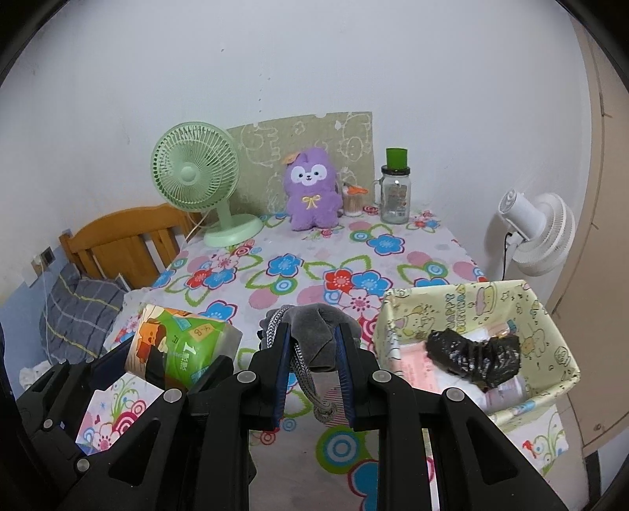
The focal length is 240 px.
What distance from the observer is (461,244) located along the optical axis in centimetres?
74.4

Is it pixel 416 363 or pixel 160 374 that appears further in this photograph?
pixel 416 363

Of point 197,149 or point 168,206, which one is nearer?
point 197,149

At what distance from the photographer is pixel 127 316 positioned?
0.505 metres

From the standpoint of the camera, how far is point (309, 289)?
409 mm

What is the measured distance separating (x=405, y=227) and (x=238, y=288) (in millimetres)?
407

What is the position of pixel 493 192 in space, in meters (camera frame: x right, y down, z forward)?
(0.615, -0.260, 0.622)

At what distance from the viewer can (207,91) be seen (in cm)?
50.1

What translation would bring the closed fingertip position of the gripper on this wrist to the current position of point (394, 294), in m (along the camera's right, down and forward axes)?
(0.082, -0.011, 0.105)

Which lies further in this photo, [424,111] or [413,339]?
[424,111]

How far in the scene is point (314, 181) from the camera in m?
0.563

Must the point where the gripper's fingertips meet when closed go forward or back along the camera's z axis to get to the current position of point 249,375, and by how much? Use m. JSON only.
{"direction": "back", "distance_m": 0.052}

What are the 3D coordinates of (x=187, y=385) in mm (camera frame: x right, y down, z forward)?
(-70, 64, 111)

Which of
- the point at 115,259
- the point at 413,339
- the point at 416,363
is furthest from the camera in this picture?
the point at 115,259

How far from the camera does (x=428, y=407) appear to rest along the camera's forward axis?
6.4cm

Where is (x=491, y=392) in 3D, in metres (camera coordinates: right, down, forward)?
(0.173, 0.118, 0.163)

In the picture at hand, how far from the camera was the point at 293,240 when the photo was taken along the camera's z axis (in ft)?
1.843

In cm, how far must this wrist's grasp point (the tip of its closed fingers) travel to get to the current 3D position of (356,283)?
28.8

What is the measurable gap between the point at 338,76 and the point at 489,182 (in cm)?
57.4

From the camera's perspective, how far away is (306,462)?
185 millimetres

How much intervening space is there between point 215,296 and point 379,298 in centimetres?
28.9

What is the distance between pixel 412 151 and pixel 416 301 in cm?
54.0

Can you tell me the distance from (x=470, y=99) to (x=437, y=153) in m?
0.223

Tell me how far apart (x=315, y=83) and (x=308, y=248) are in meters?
0.445

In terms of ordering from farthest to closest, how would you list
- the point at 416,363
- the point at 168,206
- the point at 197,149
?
the point at 168,206 → the point at 197,149 → the point at 416,363

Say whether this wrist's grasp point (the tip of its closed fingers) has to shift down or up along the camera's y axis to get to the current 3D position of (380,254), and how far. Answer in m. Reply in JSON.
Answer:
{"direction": "up", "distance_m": 0.066}

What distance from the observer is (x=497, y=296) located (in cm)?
22.4
